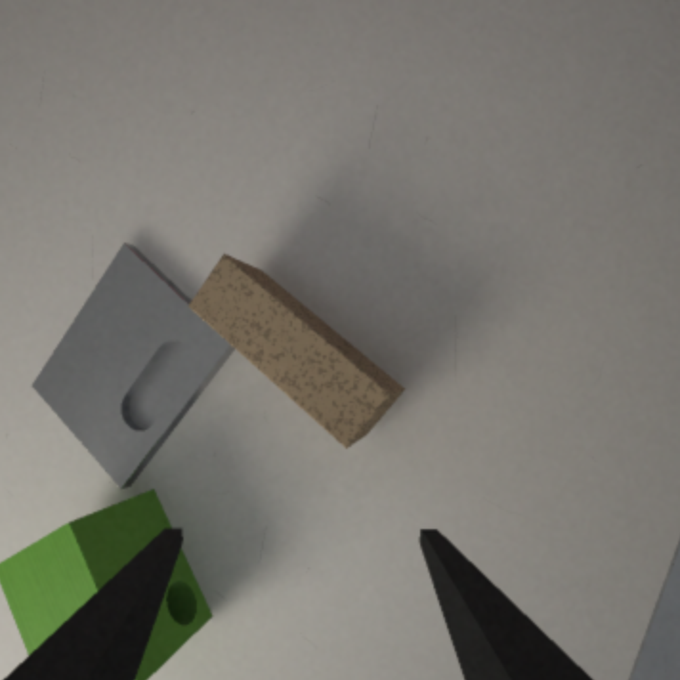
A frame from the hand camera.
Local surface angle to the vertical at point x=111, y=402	89°
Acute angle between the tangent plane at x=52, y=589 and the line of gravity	90°
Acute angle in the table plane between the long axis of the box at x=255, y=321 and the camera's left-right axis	39°
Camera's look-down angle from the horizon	75°
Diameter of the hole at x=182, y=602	2 cm
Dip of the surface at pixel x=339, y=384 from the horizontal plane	0°
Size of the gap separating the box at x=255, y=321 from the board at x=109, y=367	1 cm
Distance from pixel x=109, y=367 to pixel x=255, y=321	11 cm
